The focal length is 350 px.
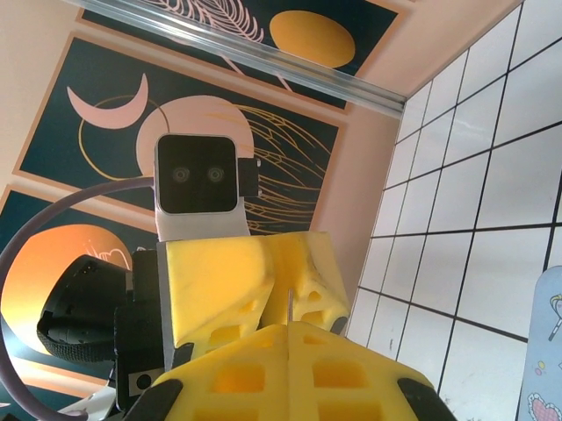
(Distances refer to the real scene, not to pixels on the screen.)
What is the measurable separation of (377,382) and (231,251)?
0.183 ft

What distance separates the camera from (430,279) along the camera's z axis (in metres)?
0.45

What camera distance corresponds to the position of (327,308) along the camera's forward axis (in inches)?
4.57

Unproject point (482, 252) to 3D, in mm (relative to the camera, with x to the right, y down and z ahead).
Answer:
(216, 41, 368)

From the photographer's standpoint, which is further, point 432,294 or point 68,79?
point 68,79

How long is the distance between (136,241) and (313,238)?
26.60 inches

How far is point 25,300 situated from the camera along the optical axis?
67.3 centimetres

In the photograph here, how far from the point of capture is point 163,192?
0.16m

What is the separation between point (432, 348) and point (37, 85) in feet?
2.82

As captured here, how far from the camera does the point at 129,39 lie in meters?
0.74

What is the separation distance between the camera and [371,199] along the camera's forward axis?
0.75m

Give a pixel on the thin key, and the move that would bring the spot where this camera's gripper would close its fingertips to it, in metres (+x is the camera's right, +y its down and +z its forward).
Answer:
(290, 305), offset (0.001, -0.006, 0.014)

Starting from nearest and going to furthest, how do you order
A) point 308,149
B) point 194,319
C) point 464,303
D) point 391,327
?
1. point 194,319
2. point 464,303
3. point 391,327
4. point 308,149

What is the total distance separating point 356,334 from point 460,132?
1.228 ft

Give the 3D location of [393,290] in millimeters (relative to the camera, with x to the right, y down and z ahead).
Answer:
(175, 118, 535)

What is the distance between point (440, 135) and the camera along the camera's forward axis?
0.54 meters

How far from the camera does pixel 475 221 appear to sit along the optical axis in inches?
15.52

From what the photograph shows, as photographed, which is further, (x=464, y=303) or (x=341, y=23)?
(x=341, y=23)
